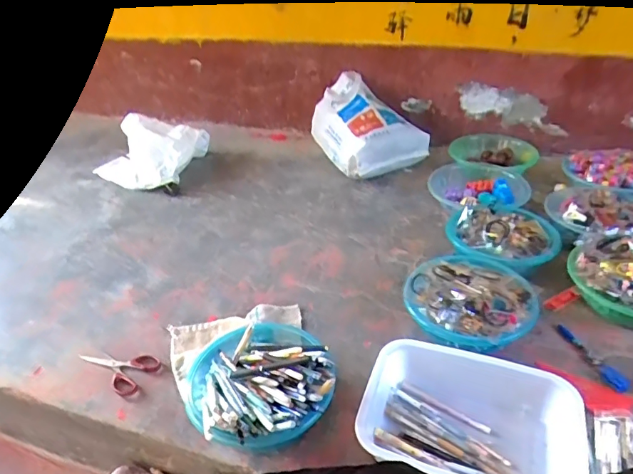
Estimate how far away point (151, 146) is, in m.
1.47
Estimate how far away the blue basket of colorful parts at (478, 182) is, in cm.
122.5
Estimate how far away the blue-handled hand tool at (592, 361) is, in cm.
81.1
